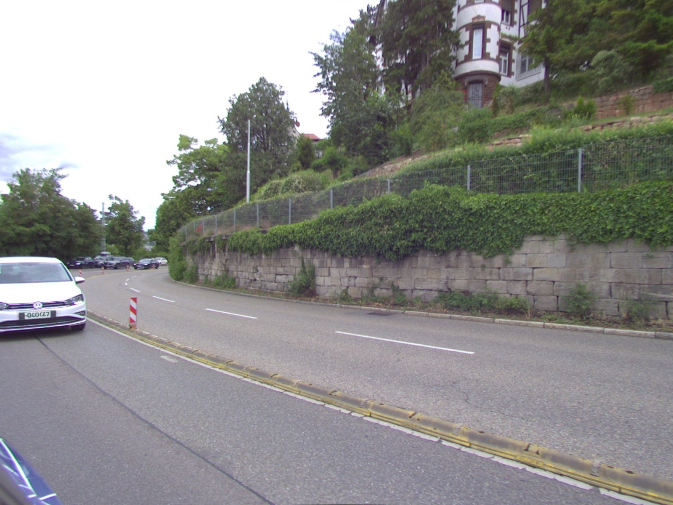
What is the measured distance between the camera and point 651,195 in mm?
7873

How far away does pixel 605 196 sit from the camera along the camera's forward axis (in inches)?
334

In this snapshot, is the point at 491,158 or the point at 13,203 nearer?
the point at 491,158

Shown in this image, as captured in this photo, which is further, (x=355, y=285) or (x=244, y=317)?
(x=355, y=285)

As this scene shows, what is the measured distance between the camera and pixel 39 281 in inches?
388

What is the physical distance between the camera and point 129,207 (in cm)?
7295

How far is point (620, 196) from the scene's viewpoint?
325 inches

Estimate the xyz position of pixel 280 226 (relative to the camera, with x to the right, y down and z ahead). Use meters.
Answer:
(-2.29, -1.06, 17.29)

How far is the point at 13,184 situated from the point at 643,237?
6705 cm

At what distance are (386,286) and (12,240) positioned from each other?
48348 mm

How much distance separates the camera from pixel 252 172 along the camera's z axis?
30.0m

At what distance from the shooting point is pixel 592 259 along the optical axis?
858 centimetres

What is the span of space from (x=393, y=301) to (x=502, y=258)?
3371mm

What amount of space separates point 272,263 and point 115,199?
67072mm

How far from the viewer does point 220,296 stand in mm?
18734

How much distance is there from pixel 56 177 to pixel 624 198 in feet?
218

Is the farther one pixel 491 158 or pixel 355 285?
pixel 355 285

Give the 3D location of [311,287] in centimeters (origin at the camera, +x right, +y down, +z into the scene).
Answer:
(-87, 118, 1459)

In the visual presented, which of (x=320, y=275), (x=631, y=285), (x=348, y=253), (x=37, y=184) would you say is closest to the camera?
(x=631, y=285)

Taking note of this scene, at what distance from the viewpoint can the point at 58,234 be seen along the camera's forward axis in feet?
161

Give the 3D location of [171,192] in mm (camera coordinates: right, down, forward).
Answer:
(-18282, -6500, 47100)

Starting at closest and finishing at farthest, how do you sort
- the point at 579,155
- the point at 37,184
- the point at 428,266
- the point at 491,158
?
the point at 579,155 < the point at 491,158 < the point at 428,266 < the point at 37,184

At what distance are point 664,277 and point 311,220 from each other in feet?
35.0
